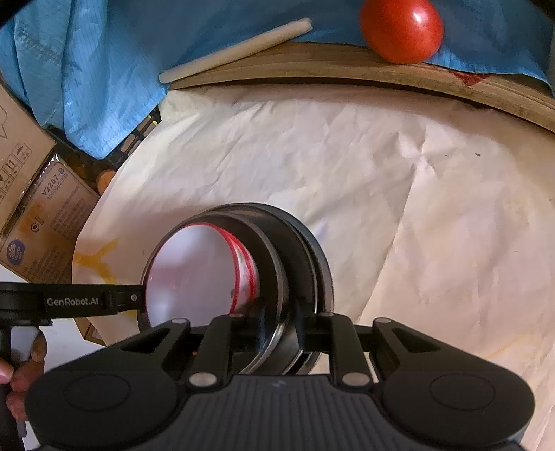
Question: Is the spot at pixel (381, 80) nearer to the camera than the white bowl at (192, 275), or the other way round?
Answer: The white bowl at (192, 275) is closest.

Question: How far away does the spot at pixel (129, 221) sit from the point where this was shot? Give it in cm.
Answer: About 31.8 cm from the camera.

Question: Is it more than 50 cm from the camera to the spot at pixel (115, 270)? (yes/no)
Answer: No

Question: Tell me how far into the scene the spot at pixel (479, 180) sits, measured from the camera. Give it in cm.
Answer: The camera is 16.7 cm from the spot at pixel (479, 180).

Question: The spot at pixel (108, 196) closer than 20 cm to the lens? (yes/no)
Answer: No

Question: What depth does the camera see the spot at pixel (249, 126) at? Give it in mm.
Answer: 303 mm.

